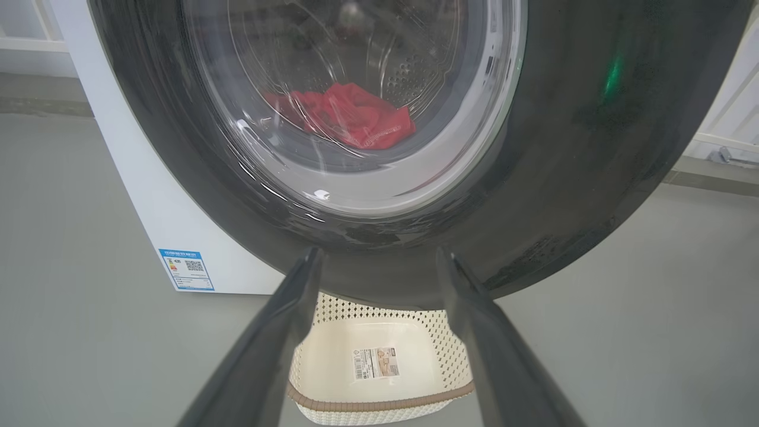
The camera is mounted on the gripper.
With axes x right, y down, z forward, give the vector in m that goes from the camera to the barcoded paper label.
[-0.008, 0.245, 0.529]
